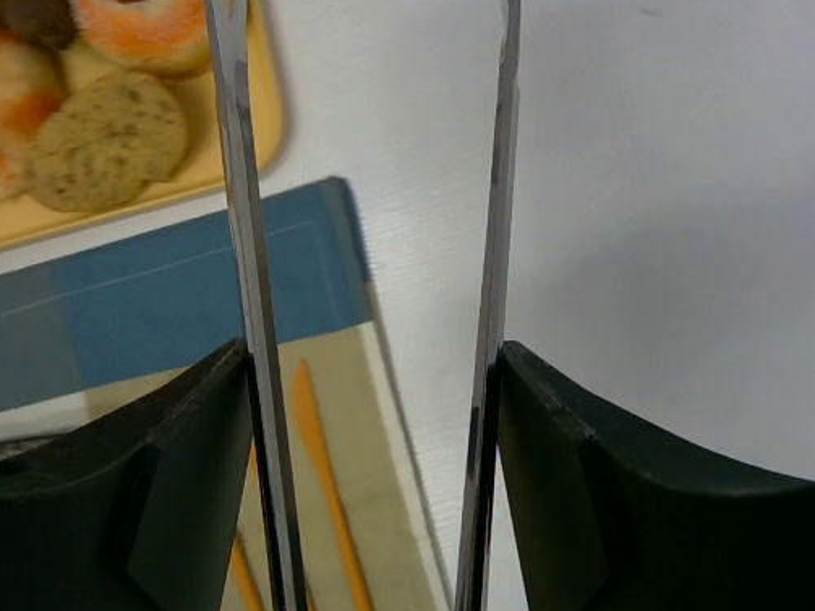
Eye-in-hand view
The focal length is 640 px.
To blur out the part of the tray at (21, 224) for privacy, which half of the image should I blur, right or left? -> left
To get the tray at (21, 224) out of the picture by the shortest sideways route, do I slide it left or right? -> left
